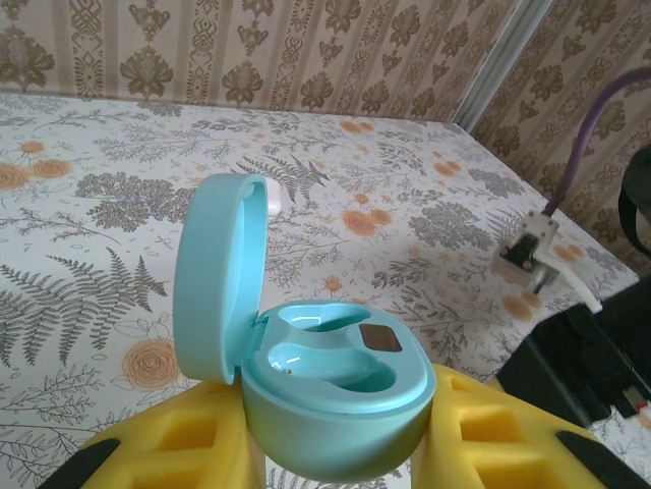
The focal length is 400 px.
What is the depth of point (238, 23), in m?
0.561
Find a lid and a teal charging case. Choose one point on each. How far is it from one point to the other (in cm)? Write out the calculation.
Lid: at (222, 249), depth: about 5.9 cm
Teal charging case: at (364, 413), depth: about 6.4 cm
Gap across the image: about 3.4 cm
Depth gap = 6.4 - 5.9 = 0.5 cm
Total distance = sqrt(gap across the image^2 + depth gap^2) = sqrt(3.4^2 + 0.5^2) = 3.4 cm
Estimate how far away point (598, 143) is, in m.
0.743
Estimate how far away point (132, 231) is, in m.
0.366
